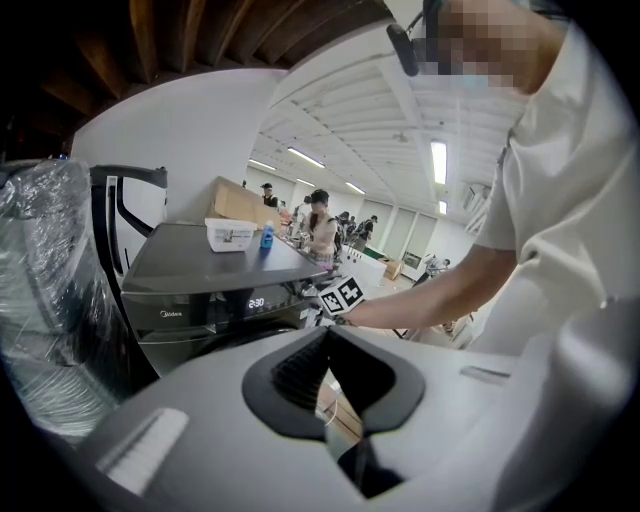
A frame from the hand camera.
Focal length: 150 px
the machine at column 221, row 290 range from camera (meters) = 0.28
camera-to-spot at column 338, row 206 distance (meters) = 5.40
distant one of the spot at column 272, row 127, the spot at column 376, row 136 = spot at column 272, row 127
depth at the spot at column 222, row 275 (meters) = 0.33
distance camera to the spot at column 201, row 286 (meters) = 0.27
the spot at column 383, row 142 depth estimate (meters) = 2.22
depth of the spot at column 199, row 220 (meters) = 1.26
